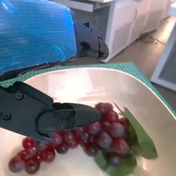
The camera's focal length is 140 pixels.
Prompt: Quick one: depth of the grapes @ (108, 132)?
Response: Approximately 18.5 cm

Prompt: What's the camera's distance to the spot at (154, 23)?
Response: Approximately 273.2 cm

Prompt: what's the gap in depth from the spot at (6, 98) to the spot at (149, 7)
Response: Approximately 211.9 cm

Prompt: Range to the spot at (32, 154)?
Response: Approximately 17.4 cm

